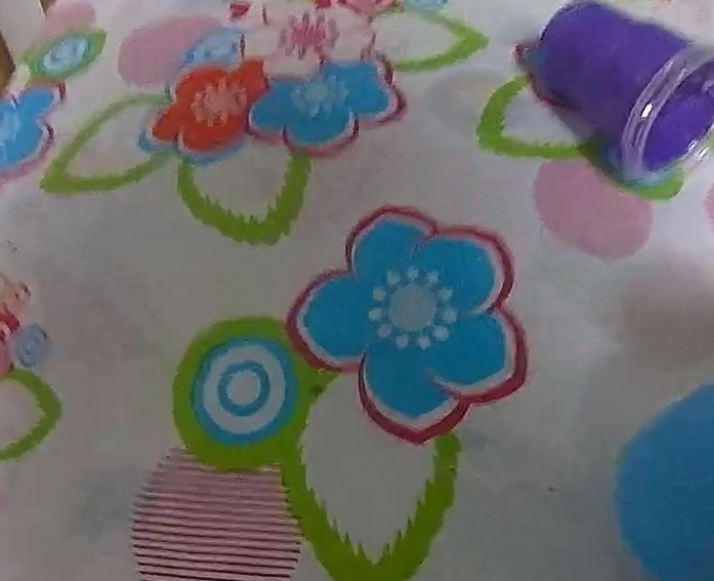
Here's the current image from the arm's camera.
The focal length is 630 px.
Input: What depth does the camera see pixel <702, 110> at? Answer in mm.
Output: 266 mm
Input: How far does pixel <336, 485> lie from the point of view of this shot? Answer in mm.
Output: 197 mm
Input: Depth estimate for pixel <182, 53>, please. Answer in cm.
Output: 32.1 cm
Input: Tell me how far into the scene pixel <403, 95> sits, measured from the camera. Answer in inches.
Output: 11.6 in
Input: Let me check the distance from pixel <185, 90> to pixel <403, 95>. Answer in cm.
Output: 10.8 cm
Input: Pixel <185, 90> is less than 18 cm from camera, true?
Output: No
